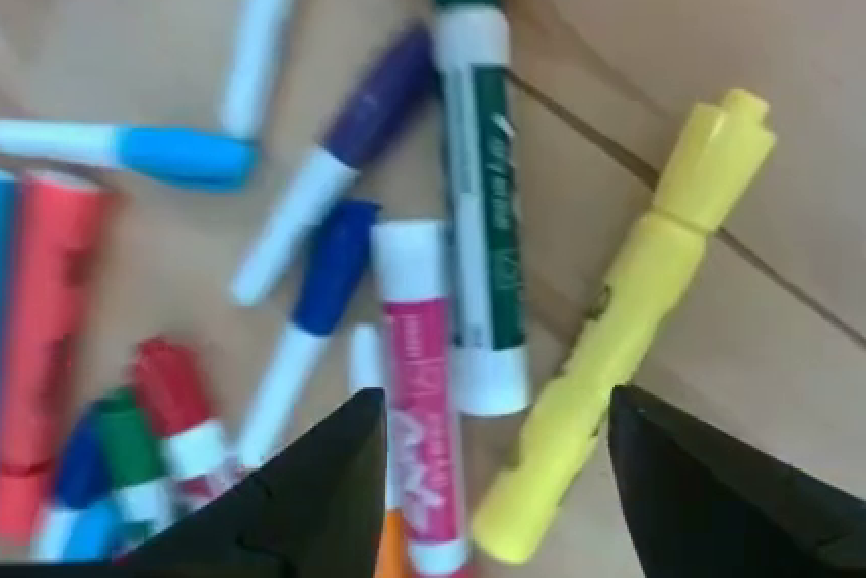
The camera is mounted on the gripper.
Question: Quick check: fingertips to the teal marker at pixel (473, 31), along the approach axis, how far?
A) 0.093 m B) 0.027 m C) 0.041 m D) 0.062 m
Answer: D

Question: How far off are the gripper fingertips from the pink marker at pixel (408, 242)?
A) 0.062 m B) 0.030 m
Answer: A

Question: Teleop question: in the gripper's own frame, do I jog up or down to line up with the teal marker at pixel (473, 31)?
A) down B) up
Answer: B

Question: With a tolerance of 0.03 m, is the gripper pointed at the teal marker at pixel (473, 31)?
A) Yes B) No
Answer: B

